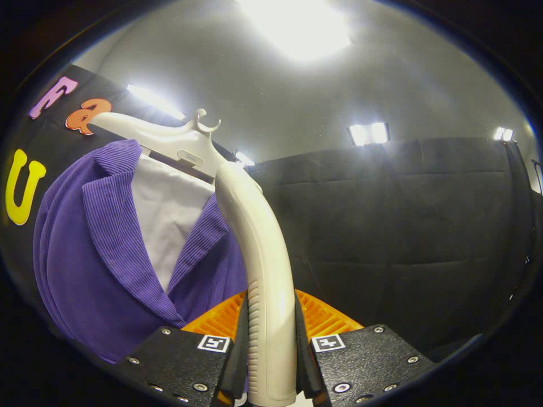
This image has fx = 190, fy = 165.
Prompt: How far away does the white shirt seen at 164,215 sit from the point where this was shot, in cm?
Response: Maybe 23.4 centimetres.

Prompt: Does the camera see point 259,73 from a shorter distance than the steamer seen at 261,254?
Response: No.

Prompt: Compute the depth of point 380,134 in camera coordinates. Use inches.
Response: It's about 74.3 inches away.

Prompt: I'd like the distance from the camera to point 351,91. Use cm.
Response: The depth is 159.4 centimetres.

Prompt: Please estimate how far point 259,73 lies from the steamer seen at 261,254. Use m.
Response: I get 2.127 metres.

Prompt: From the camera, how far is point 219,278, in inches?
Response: Its depth is about 10.4 inches.

